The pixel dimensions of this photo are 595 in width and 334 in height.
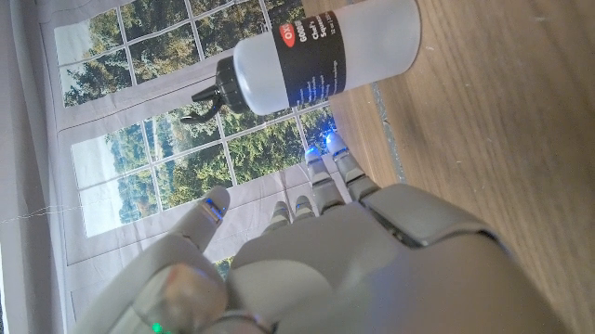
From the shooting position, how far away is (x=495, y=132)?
0.122 m

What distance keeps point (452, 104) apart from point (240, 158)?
1.494 feet

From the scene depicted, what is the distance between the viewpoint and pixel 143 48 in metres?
0.576

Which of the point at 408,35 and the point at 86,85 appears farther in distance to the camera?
the point at 86,85

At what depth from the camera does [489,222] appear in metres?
0.142

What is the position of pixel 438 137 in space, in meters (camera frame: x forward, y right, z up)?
(0.170, 0.119, 0.026)

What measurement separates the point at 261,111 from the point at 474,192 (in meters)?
0.171

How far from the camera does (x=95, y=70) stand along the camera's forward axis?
57.9 centimetres

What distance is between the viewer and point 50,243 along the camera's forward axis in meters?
0.522

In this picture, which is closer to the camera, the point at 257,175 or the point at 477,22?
the point at 477,22

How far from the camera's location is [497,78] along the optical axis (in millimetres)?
113

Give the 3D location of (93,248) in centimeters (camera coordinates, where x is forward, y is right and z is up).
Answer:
(51.8, -49.6, -17.5)

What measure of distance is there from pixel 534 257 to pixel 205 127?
1.897 ft

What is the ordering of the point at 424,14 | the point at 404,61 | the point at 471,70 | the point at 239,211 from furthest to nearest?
the point at 239,211 → the point at 404,61 → the point at 424,14 → the point at 471,70

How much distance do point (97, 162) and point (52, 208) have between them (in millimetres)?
149

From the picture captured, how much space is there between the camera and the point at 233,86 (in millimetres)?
166

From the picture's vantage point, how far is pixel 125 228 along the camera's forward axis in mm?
521

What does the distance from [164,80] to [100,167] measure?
0.266 meters

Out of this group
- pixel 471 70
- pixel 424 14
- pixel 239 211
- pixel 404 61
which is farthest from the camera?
pixel 239 211

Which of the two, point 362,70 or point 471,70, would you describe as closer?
point 471,70

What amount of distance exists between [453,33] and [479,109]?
0.156 feet

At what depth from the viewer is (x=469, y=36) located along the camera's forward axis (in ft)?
0.404

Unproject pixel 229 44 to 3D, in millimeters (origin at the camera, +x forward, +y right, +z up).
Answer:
(561, -172, 314)
